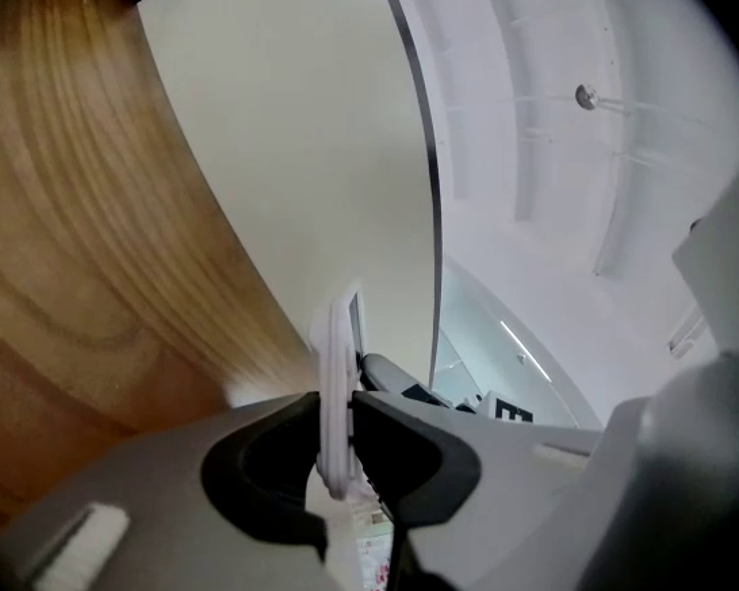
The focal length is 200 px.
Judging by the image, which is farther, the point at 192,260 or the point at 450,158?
the point at 450,158

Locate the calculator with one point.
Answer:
(345,359)

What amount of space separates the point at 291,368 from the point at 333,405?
0.18 meters

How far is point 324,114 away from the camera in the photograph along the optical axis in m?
0.16

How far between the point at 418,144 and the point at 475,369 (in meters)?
3.88

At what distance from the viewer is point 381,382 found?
180 mm

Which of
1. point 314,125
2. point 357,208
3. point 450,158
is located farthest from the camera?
point 450,158

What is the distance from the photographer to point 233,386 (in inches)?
5.14

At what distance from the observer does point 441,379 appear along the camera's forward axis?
3304 millimetres

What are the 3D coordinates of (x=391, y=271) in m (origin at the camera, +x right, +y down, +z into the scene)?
(0.033, -0.036, 0.305)

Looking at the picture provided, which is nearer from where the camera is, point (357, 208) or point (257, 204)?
point (257, 204)

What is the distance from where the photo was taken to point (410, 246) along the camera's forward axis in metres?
0.29

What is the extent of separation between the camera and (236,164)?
16.3 cm

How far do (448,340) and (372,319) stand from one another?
12.554 ft

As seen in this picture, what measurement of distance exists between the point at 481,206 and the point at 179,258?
4.06 m

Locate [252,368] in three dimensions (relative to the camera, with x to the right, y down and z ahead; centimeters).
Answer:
(-10.7, 6.9, 16.5)

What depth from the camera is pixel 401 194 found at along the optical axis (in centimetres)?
23.8

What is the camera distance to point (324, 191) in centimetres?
21.0
